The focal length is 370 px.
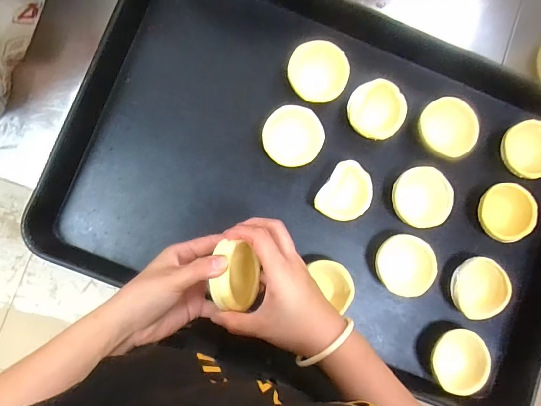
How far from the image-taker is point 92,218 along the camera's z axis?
43.0 cm

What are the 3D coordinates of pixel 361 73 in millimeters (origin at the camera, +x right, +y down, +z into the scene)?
(115, -163, 472)

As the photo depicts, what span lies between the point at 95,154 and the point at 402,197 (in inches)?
14.62

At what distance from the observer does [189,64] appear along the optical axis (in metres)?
0.449

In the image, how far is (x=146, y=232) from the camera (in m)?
0.438

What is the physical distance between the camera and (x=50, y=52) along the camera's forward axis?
1.490ft

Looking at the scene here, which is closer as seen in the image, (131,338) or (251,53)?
(131,338)

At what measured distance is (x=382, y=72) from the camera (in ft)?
1.571

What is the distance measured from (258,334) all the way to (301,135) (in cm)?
23.5

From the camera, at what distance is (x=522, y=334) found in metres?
0.468

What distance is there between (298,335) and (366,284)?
0.589 feet

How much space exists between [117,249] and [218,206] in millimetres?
129

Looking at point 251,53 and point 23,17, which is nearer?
point 23,17

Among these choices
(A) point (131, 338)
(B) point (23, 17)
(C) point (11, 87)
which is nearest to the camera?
(A) point (131, 338)

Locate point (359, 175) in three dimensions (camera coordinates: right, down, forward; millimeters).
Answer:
(106, -33, 445)

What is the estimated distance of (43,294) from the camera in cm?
124.4

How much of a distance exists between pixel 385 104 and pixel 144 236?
33.3 centimetres

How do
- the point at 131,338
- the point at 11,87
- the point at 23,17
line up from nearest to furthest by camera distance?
the point at 131,338, the point at 23,17, the point at 11,87

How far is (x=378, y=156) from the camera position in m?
0.478

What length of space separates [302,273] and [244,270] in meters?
0.076

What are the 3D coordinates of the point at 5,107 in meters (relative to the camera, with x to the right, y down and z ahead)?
(-0.311, -0.112, 0.425)

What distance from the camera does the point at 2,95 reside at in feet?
1.351
